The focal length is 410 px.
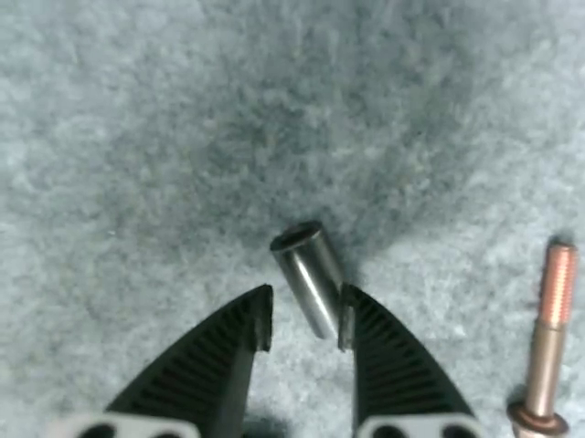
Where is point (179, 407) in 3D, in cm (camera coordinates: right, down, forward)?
(-2.4, 3.7, 8.0)

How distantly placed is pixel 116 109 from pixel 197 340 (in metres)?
0.087

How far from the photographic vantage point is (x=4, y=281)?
0.158 m

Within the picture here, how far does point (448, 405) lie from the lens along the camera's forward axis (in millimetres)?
81

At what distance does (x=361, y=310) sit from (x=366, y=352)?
0.059ft

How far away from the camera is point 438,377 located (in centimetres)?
8.9

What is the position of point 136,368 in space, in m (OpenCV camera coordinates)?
(-0.069, 0.061, 0.170)

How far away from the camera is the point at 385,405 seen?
0.267ft

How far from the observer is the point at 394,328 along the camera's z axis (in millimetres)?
106

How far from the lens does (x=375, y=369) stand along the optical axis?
0.301 feet

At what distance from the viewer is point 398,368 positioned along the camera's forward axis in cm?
9.2

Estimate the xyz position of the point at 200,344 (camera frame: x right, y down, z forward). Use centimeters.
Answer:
(-2.4, 2.9, 9.7)

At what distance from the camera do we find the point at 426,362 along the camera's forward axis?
93mm

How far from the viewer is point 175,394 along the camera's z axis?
83 millimetres
